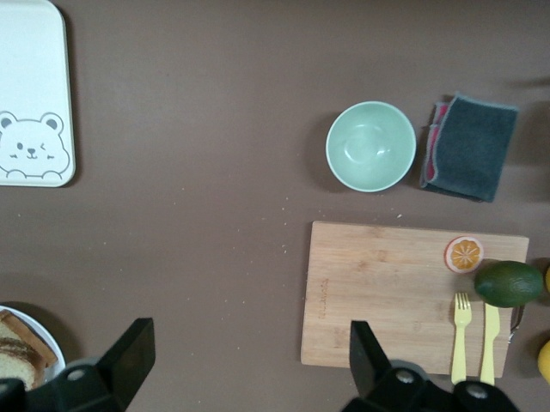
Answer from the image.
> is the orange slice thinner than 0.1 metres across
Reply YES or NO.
YES
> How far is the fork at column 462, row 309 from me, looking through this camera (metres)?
0.51
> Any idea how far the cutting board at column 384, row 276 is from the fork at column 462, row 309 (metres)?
0.13
